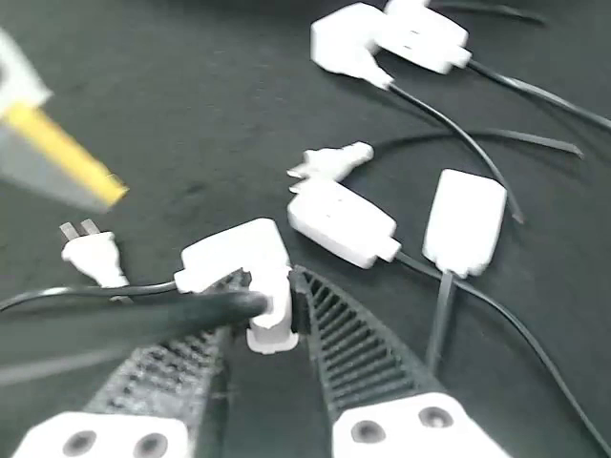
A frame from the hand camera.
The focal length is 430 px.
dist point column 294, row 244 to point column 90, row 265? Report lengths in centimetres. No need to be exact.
Approximately 11 centimetres.
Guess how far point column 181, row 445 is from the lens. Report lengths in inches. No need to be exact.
Point column 181, row 445 sits about 3 inches away.
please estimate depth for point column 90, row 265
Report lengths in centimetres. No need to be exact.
It's roughly 23 centimetres from the lens.
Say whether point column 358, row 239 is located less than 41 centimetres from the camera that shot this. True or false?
True
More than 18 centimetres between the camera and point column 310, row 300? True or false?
False
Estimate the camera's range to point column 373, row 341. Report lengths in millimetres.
Point column 373, row 341 sits about 98 millimetres away.
